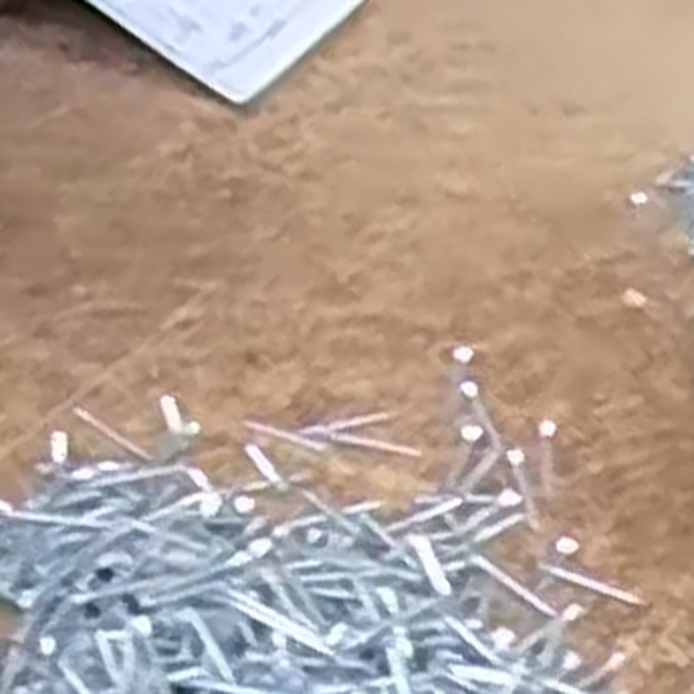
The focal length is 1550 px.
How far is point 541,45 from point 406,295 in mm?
220

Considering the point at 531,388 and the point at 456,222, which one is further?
the point at 456,222

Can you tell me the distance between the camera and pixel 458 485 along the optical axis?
508 millimetres

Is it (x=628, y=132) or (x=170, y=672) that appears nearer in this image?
(x=170, y=672)

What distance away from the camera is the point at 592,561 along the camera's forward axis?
0.485 m

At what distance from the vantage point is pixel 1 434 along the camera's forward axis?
1.743 feet

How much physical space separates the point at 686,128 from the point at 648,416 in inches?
8.92

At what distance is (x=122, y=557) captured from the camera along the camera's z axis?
0.446m

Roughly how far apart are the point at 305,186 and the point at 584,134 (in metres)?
0.133

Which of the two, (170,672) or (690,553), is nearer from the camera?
(170,672)

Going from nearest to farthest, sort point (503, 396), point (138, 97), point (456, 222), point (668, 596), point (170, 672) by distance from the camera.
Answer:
point (170, 672)
point (668, 596)
point (503, 396)
point (456, 222)
point (138, 97)

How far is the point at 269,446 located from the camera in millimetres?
525

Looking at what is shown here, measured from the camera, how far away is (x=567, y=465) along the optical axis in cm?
52.1

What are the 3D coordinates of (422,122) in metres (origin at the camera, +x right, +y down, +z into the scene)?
(0.036, -0.106, 0.728)

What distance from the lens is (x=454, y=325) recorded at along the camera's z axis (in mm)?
591

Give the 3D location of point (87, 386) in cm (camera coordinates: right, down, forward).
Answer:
(-9.0, 1.3, 55.5)

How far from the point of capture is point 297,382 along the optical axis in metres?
0.560

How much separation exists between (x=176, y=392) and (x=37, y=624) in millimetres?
132

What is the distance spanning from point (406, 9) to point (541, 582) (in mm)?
448

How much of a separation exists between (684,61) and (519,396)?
293mm

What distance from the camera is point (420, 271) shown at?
2.035 ft

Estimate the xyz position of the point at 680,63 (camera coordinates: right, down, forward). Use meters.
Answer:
(0.169, -0.144, 0.767)

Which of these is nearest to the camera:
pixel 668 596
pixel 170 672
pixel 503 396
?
pixel 170 672
